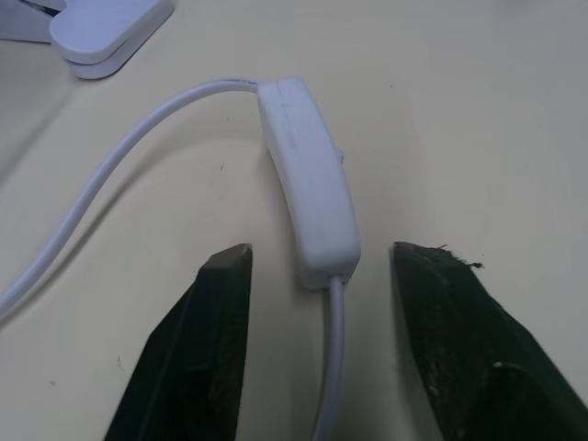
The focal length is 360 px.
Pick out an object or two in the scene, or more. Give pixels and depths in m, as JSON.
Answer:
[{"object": "switch", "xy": [308, 203], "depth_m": 0.086}]

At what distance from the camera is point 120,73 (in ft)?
0.549

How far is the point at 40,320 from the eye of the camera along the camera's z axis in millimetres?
107

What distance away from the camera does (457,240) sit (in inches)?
4.09

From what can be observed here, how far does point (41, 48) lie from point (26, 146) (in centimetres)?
7.2

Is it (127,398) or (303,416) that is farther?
(303,416)

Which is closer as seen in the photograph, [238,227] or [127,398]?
[127,398]

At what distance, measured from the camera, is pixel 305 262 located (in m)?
0.085

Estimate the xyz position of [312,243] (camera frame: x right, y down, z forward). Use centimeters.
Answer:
(0.4, 0.5, 8.4)

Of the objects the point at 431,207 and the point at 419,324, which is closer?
the point at 419,324

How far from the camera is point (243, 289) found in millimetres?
97

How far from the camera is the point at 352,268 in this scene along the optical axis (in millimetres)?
87

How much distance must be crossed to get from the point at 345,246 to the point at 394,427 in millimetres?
43

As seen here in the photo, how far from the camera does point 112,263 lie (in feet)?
0.373

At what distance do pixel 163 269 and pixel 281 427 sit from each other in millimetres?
57

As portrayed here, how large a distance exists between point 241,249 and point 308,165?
32 mm

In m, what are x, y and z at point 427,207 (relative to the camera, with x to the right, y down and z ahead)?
(0.041, -0.005, 0.112)

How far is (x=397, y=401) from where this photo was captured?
85 millimetres
